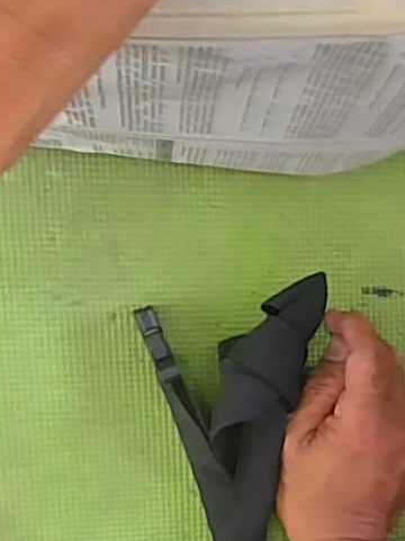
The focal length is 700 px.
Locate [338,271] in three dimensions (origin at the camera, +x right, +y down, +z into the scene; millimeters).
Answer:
(84, 1, 434)

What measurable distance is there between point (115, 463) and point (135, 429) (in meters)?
0.03

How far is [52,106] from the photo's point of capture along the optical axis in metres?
0.19

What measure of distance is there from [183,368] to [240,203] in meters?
0.10

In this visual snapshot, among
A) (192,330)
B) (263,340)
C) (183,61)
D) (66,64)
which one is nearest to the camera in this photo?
(66,64)

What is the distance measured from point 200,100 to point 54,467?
0.23 meters

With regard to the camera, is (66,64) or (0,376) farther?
(0,376)

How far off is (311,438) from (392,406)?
0.05 m

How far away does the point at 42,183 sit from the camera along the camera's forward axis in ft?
1.36

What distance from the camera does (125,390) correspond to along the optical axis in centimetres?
41.6

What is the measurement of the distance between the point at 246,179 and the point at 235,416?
13.9 centimetres

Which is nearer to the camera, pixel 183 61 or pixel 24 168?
pixel 183 61

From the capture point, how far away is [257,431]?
0.39 metres

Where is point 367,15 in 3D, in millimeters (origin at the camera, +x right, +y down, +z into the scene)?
(58, -87, 257)

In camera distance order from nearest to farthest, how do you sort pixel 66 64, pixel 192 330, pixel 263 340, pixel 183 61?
pixel 66 64 → pixel 183 61 → pixel 263 340 → pixel 192 330

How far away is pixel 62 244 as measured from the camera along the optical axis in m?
0.42

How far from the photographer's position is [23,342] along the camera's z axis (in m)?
0.41

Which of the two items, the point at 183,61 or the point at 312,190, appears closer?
the point at 183,61

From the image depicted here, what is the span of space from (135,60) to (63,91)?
0.10 metres

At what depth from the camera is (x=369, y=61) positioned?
0.29 m

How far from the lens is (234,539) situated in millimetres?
396

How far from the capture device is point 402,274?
17.25 inches

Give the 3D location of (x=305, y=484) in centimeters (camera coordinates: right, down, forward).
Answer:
(5.8, 12.1, 38.1)
